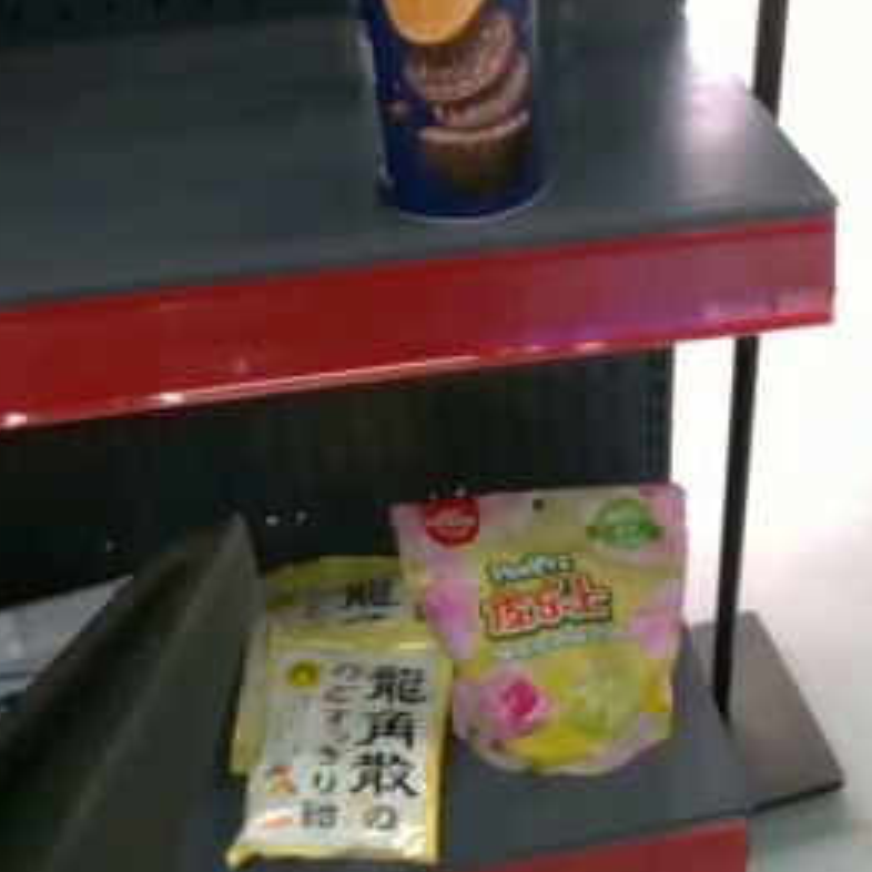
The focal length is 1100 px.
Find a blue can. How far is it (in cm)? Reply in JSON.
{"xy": [454, 91], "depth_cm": 37.2}
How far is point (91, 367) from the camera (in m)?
0.385
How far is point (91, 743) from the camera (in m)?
0.091
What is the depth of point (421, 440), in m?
0.835
